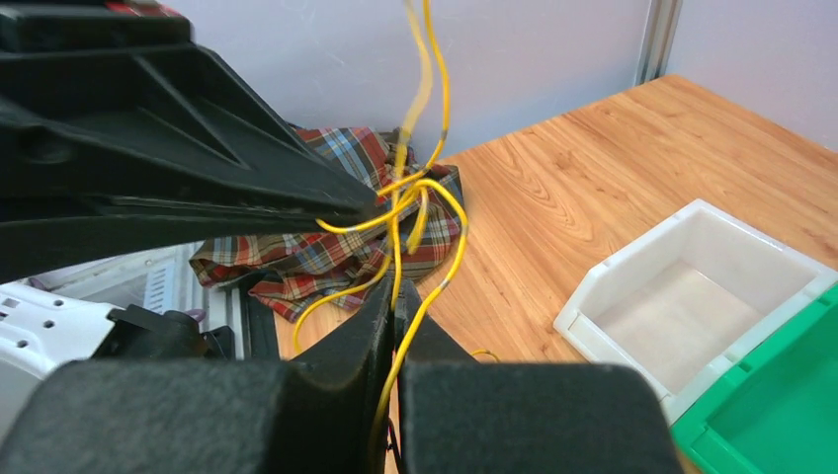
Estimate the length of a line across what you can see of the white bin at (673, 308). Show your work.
True size ≈ 12.3 cm
Edge pixels: (641, 236), (744, 356)
Size in pixels = √((744 - 641)² + (356 - 236)²) = 158 px
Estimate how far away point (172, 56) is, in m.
0.13
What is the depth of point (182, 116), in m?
0.12
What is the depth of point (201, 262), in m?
0.53
